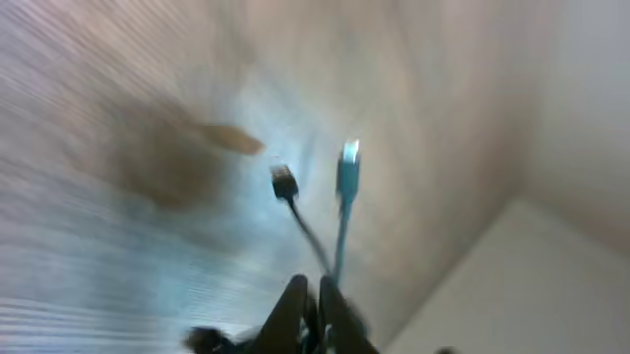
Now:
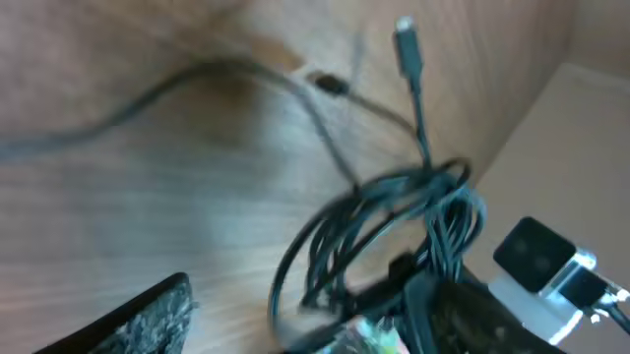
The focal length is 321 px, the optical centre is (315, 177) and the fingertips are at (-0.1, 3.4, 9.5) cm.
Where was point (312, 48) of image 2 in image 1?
[272, 138]
